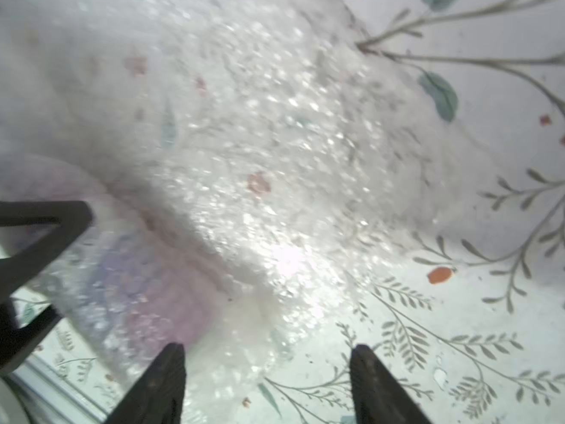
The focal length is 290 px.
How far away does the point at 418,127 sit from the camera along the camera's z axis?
5.27 inches

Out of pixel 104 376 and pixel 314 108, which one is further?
pixel 104 376

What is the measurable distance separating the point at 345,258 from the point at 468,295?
59 millimetres

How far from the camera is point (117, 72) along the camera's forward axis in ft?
0.57

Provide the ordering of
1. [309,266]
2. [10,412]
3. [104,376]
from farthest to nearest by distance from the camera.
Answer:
[10,412] > [104,376] > [309,266]

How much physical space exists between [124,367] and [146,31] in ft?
0.57

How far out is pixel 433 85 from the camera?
128mm

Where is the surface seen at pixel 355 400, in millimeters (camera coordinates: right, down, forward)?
(23, 55, 94)

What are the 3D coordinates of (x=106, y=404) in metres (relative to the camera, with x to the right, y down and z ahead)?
(-0.158, 0.160, 0.255)

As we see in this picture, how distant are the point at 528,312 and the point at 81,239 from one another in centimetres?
22.2

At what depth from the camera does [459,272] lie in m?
0.14

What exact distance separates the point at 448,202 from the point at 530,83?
0.05 metres

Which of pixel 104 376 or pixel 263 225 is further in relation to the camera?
pixel 104 376

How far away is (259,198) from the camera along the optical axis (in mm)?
165

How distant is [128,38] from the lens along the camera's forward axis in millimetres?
167

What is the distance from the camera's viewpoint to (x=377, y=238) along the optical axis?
0.496ft

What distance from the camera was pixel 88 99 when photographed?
186 mm

